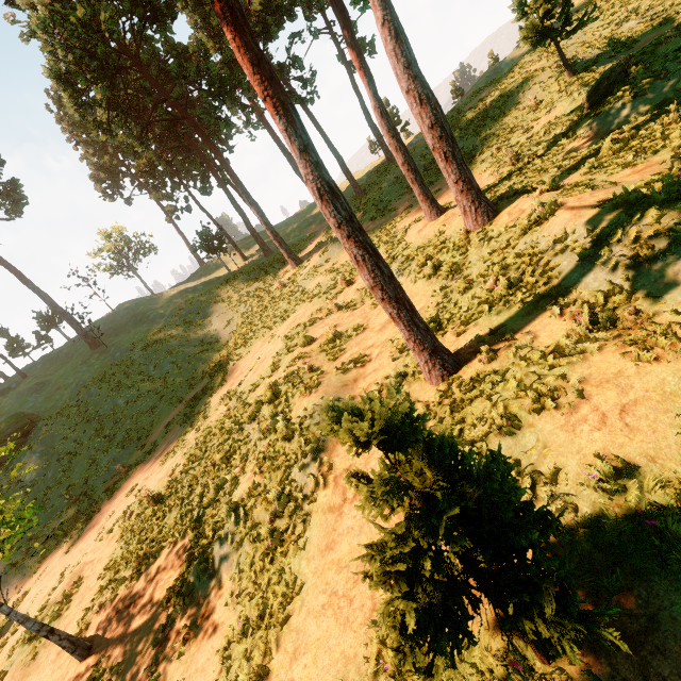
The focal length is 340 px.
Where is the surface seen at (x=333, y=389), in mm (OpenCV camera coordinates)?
(-204, 1461, 10055)

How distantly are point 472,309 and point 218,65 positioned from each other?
1259 inches

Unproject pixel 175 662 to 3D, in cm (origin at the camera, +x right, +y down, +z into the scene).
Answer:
(-364, 708, 748)

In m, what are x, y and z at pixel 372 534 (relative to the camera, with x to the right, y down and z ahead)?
(0.57, 3.39, 5.94)

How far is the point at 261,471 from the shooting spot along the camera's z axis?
31.8 ft

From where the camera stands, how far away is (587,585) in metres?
3.78

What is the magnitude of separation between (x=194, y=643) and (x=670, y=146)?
1595 centimetres

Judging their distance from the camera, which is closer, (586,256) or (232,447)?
(586,256)

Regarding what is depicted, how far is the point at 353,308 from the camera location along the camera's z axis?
14.9 m

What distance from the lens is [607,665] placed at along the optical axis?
3.26 m

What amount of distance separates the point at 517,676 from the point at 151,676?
8.35 metres

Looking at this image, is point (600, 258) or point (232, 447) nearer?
point (600, 258)

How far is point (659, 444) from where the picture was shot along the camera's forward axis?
410 cm

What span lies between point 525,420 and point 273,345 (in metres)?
13.8

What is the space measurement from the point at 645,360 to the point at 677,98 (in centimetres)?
1116

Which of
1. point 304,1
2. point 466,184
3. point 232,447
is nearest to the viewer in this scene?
point 466,184

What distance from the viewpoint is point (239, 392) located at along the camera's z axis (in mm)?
15820

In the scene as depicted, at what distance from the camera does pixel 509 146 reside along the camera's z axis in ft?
56.3

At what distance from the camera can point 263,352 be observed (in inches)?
742

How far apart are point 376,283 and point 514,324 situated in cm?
327

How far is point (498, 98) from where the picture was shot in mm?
22703

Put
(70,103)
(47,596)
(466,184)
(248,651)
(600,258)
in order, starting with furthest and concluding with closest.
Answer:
(70,103)
(47,596)
(466,184)
(600,258)
(248,651)
